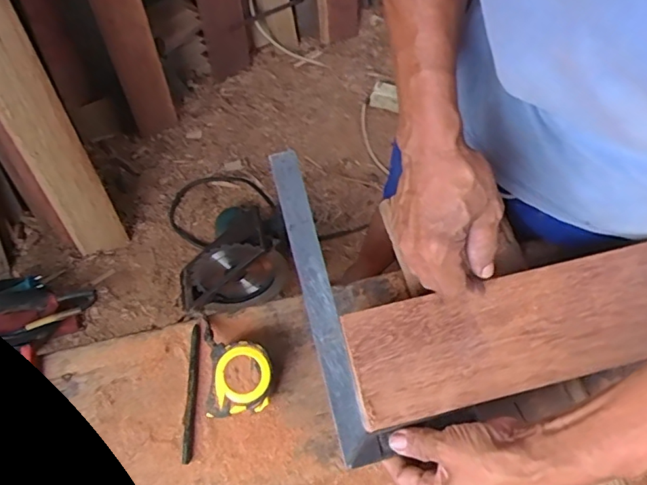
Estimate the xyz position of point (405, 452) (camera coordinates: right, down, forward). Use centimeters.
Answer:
(7.2, 18.7, 46.6)

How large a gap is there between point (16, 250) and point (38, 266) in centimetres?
8.3

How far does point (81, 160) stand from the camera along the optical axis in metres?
1.000

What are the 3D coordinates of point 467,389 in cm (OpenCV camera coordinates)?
(12.9, 13.3, 47.8)

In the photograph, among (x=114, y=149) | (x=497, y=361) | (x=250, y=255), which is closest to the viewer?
(x=497, y=361)

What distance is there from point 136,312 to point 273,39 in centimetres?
79.8

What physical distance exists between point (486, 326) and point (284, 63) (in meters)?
1.100

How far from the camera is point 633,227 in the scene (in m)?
0.540

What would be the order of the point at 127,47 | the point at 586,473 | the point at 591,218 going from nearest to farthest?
the point at 586,473 → the point at 591,218 → the point at 127,47

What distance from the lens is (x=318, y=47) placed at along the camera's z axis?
140.6cm

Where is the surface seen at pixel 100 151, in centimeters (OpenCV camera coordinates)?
(-56.3, -23.0, 126.8)

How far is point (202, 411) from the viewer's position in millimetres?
518

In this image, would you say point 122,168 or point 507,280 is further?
point 122,168

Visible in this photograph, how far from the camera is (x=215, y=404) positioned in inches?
19.47

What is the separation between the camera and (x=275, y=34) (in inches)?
54.05

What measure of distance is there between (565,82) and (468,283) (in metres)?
0.179

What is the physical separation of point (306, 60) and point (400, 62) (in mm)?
1047

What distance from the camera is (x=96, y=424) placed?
19.96 inches

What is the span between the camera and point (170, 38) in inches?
50.44

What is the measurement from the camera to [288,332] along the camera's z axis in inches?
21.99

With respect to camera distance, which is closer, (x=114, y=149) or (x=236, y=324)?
(x=236, y=324)

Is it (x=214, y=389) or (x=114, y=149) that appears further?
(x=114, y=149)

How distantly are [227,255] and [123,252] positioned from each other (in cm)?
29.0
